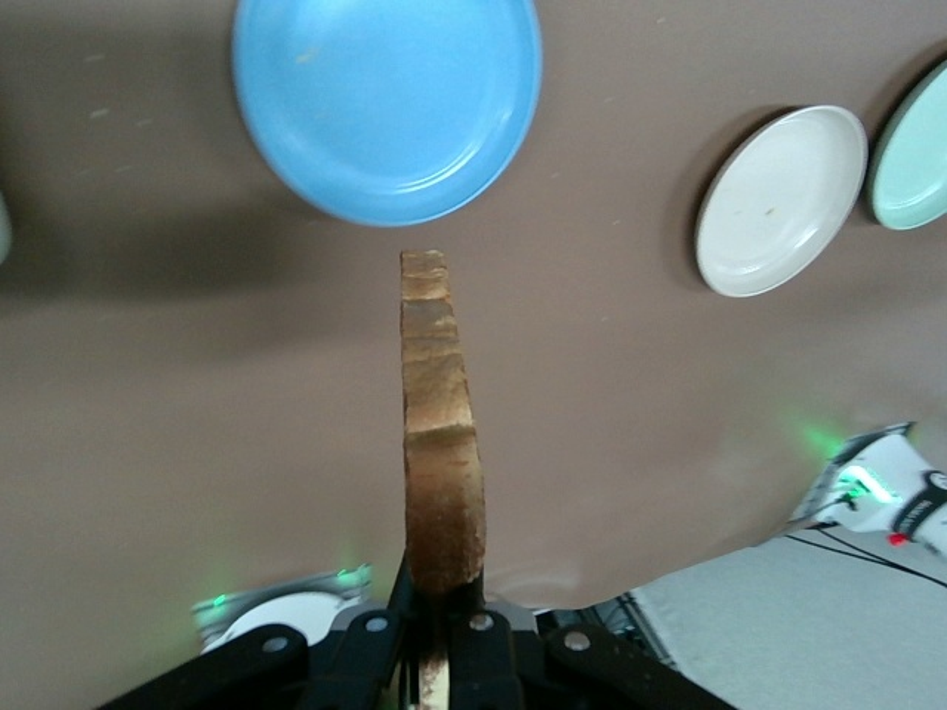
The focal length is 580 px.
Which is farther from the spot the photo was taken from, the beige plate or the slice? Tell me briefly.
the beige plate
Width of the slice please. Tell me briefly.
0.014 m, roughly.
